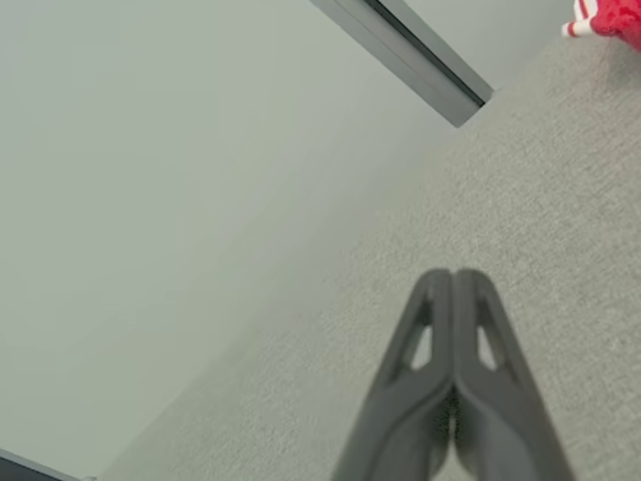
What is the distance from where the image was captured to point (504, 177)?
30.8cm

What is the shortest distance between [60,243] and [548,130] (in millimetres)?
756

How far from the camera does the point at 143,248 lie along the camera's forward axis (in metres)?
0.893

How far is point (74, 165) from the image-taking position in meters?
0.828

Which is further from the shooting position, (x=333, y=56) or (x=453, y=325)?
(x=333, y=56)

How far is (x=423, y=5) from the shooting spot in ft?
2.156

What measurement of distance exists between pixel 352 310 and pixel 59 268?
673mm

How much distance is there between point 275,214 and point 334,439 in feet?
1.823

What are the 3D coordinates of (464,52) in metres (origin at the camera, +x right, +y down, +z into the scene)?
(0.159, -0.210, 0.681)

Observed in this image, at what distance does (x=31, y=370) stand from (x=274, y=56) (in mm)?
669

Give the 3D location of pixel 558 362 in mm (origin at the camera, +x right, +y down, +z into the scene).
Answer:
(80, 41, 201)

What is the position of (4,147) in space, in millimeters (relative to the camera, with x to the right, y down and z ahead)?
(-362, -110, 825)

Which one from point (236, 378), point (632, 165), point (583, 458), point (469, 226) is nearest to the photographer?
point (583, 458)

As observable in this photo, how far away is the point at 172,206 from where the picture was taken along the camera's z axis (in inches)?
33.39

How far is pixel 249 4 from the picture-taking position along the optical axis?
2.238ft

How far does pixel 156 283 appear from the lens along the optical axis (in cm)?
93.2

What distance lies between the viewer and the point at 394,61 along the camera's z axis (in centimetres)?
69.6

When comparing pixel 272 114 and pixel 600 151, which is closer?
pixel 600 151

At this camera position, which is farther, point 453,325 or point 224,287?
point 224,287

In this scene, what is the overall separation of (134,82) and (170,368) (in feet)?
1.545

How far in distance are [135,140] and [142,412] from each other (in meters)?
0.522

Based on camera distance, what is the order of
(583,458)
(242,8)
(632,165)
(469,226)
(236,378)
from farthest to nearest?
(242,8) → (236,378) → (469,226) → (632,165) → (583,458)

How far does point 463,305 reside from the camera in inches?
3.43
